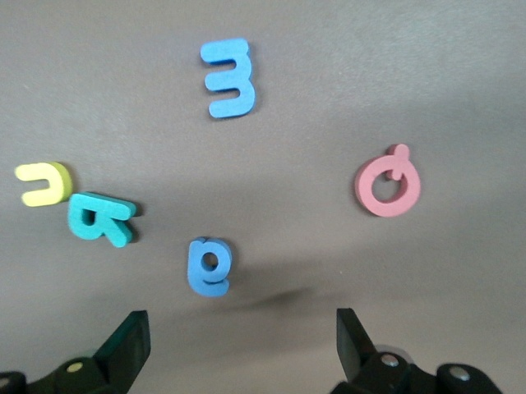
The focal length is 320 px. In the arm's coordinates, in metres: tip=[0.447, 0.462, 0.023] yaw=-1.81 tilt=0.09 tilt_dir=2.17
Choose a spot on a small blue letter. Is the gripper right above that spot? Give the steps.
Small blue letter: pixel (207, 279)
Where the gripper would land: (249, 288)
Error right in the image ≈ -0.023 m
Error up in the image ≈ 0.010 m
Image right, in the arm's axes = (cos(yaw), sin(yaw)) = (cos(-1.81), sin(-1.81)) = (-0.237, -0.972)
Image up, in the arm's axes = (-sin(yaw), cos(yaw)) = (0.972, -0.237)
Move = error right · image right + error up · image up = -0.023 · (-0.237, -0.972) + 0.010 · (0.972, -0.237) = (0.015, 0.020) m
Goal = tip + move = (0.447, 0.462) + (0.015, 0.020) = (0.462, 0.482) m
Length of the move = √(0.015² + 0.020²) = 0.025 m
Lined up (within 0.02 m)? 0.025 ≥ 0.02, so no
